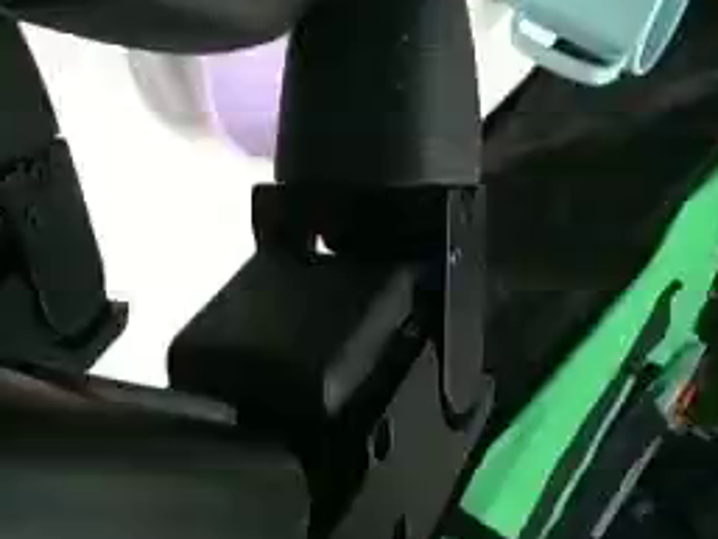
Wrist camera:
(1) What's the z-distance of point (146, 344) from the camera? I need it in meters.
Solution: 0.48 m.
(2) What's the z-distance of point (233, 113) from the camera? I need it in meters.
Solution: 0.41 m.
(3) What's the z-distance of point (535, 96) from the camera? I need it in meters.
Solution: 1.08 m.
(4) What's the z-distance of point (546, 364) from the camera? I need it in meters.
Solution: 0.96 m.
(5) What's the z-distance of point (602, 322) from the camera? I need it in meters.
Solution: 0.99 m.
